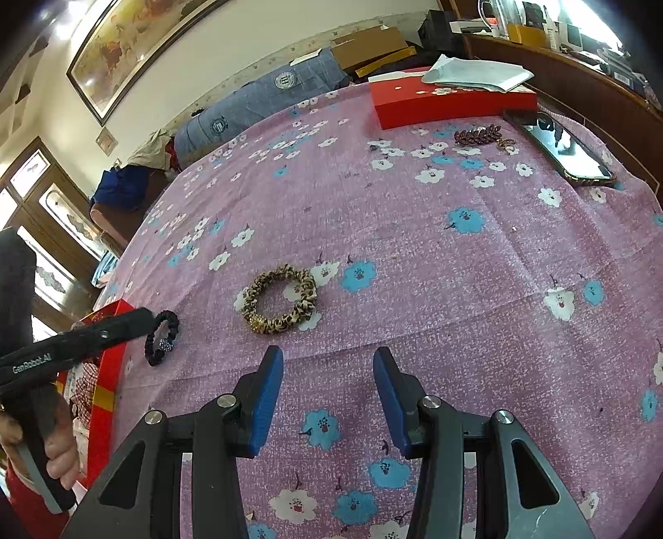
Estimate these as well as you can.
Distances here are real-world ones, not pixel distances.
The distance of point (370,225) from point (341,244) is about 2.7 cm.
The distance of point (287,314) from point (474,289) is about 12.2 cm.
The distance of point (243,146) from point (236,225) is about 32.0 cm.
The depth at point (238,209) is 29.7 cm.
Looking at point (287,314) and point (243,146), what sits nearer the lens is point (287,314).
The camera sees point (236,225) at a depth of 27.4 cm.
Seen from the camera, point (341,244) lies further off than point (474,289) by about 6.1 cm.
